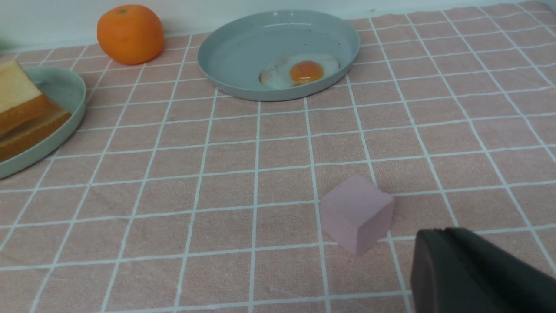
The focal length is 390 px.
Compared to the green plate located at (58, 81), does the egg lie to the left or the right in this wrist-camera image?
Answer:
Right.
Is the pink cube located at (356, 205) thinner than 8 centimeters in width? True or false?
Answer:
True.
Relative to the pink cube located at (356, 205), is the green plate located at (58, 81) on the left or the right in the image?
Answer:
Left.
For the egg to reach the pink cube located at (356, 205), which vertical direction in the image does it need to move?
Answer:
Down.
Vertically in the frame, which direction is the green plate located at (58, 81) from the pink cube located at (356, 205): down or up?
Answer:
Up.
